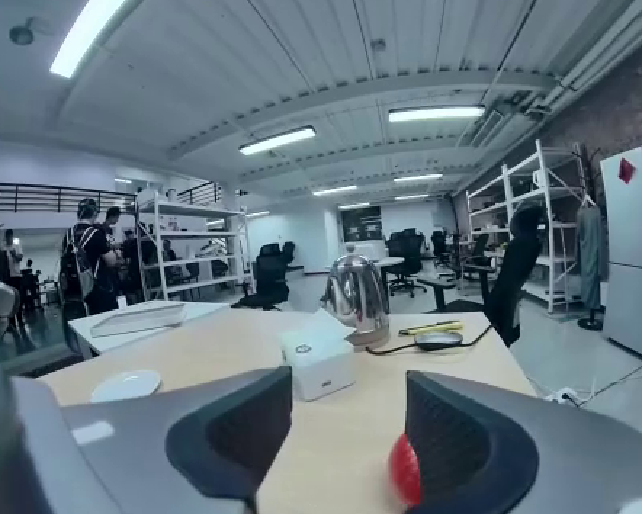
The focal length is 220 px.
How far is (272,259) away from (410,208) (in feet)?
11.364

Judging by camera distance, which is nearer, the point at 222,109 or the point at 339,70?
the point at 339,70

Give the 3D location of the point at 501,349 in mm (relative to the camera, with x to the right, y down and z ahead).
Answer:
(346, 181, 321)

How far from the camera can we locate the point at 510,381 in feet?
0.766

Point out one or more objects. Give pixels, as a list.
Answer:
- apple (404, 468)

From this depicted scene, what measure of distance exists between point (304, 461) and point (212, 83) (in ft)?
9.781

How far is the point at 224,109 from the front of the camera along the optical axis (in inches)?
96.99

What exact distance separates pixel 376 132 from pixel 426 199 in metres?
2.092

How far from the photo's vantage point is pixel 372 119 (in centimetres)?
299.2

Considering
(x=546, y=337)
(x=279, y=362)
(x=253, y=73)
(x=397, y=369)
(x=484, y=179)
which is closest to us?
(x=397, y=369)

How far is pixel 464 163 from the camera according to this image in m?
4.294

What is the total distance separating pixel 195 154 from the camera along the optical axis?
3547 millimetres

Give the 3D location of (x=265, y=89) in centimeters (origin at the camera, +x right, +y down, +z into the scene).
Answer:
(-69.0, -191.9, 219.5)

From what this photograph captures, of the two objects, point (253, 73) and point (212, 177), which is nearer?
point (253, 73)

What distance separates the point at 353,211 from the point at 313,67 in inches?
138.20

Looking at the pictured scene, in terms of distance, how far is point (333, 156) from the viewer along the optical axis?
423.7 centimetres

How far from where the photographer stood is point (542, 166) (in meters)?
1.592

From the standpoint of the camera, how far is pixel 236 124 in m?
2.566
